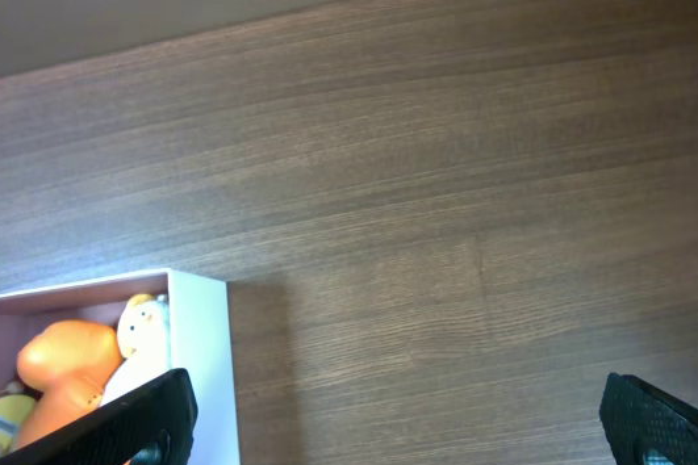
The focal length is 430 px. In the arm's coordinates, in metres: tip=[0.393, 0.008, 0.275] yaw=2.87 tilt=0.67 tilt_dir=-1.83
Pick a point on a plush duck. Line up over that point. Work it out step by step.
Plush duck: at (145, 317)
Where the gripper would land: (412, 353)
Error right in the image ≈ -0.222 m
Error up in the image ≈ 0.027 m
Image right, in the arm's axes = (cos(yaw), sin(yaw)) = (cos(2.87), sin(2.87)) = (-0.963, 0.268)
Image up, in the arm's axes = (-sin(yaw), cos(yaw)) = (-0.268, -0.963)
Move = error right × image right + error up × image up = -0.222 × (-0.963, 0.268) + 0.027 × (-0.268, -0.963) = (0.207, -0.085) m
Goal = tip + move = (0.393, 0.008) + (0.207, -0.085) = (0.600, -0.077) m
Distance to move = √(0.207² + (-0.085)²) = 0.224 m
Already lined up (within 0.02 m)? 0.224 ≥ 0.02, so no
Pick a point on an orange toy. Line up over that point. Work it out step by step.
Orange toy: at (69, 359)
Where the gripper would land: (412, 353)
Error right in the image ≈ -0.266 m
Error up in the image ≈ -0.006 m
Image right, in the arm's axes = (cos(yaw), sin(yaw)) = (cos(2.87), sin(2.87)) = (-0.963, 0.268)
Image up, in the arm's axes = (-sin(yaw), cos(yaw)) = (-0.268, -0.963)
Move = error right × image right + error up × image up = -0.266 × (-0.963, 0.268) + (-0.006) × (-0.268, -0.963) = (0.258, -0.066) m
Goal = tip + move = (0.393, 0.008) + (0.258, -0.066) = (0.651, -0.058) m
Distance to move = √(0.258² + (-0.066)²) = 0.266 m
Already lined up (within 0.02 m)? 0.266 ≥ 0.02, so no
